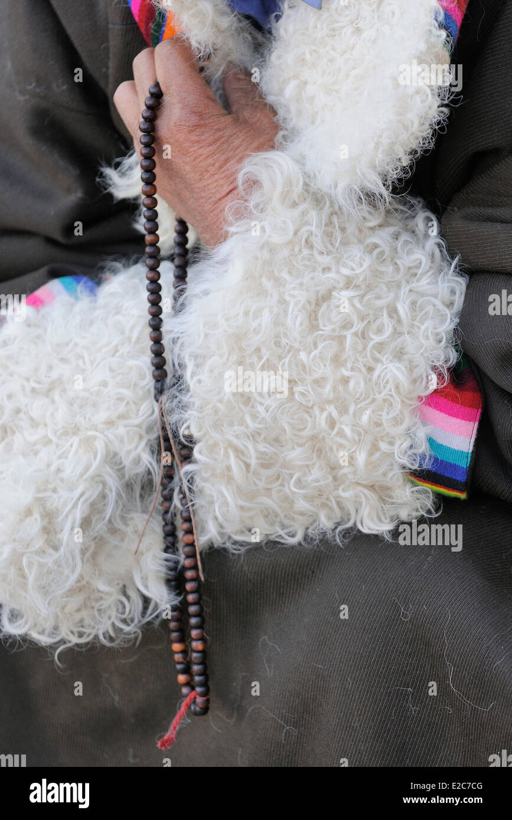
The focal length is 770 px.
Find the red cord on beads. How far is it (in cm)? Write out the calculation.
Location: (176, 723)
Opposite edges: (162, 750), (194, 689)
Span in pixels = sqrt((194 - 162)^2 + (750 - 689)^2) = 69 px
True span: about 3.5 cm
Depth = focal length * true span / span in pixels = 770 * 3.5 / 69 = 39.1 cm
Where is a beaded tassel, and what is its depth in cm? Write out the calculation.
Location: (193, 594)
Opposite edges: (153, 87), (173, 741)
Span in pixels = sqrt((173 - 153)^2 + (741 - 87)^2) = 654 px
True span: about 32.5 cm
Depth = focal length * true span / span in pixels = 770 * 32.5 / 654 = 38.3 cm
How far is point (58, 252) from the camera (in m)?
0.455
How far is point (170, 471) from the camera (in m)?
0.382
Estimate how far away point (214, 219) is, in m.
0.378
